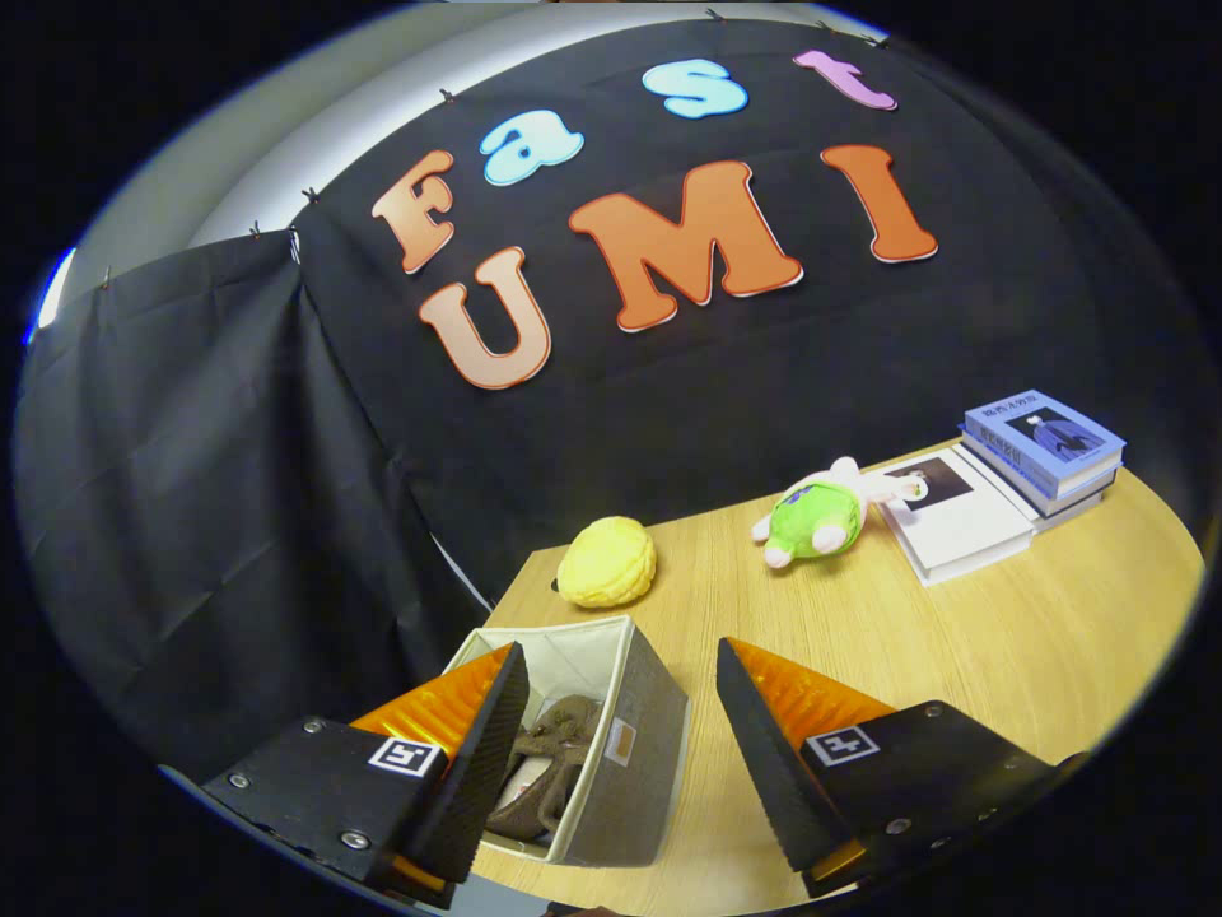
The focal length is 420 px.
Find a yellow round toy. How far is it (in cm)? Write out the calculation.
Pixel: (606, 561)
Opposite edges: (560, 562), (657, 562)
Size in pixels = 657 - 560 = 97 px
Real size ≈ 14.0 cm
Depth = focal length * real size / size in pixels = 420 * 14.0 / 97 = 60.6 cm
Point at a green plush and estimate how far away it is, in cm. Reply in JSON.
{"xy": [816, 516], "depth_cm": 44.8}
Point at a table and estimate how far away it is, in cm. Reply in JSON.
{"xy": [937, 637], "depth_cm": 29.3}
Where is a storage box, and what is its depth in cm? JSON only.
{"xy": [606, 752], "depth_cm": 20.9}
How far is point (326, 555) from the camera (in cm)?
75.2
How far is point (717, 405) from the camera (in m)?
0.754
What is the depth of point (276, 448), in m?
0.715
